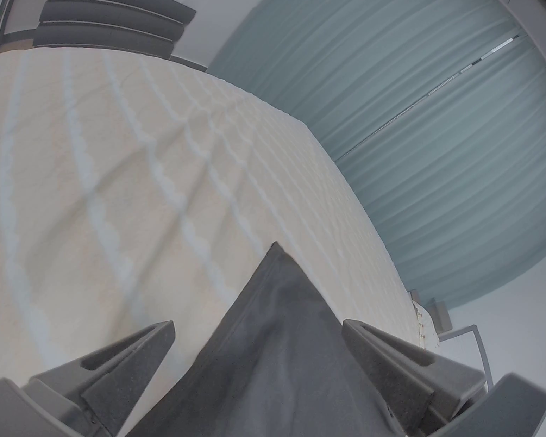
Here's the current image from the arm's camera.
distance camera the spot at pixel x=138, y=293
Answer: 10.7 cm
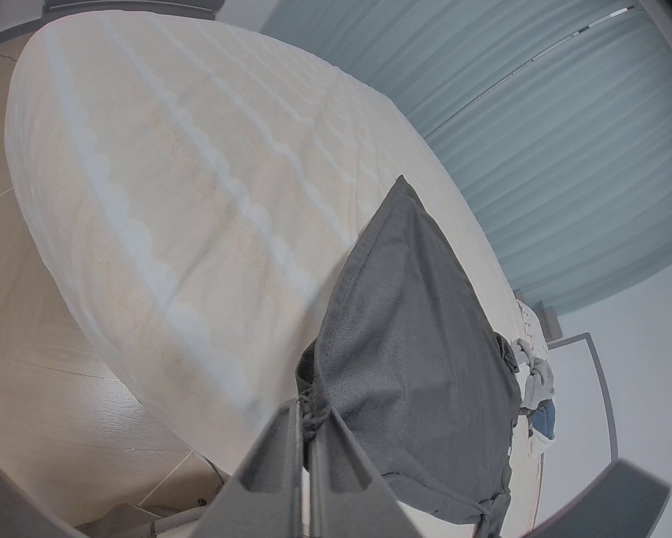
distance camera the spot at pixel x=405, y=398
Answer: 16.4 cm
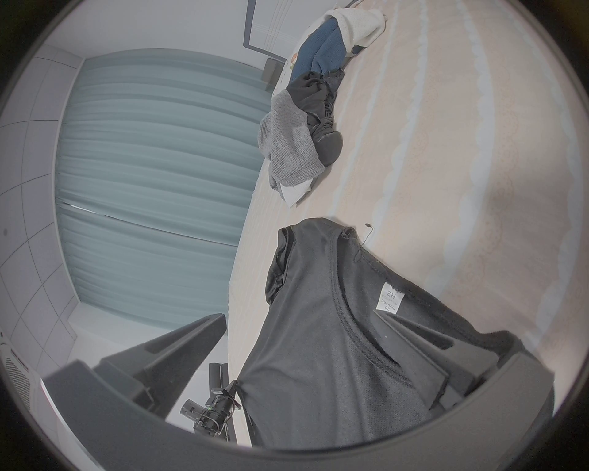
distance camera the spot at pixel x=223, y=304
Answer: 186.9 cm
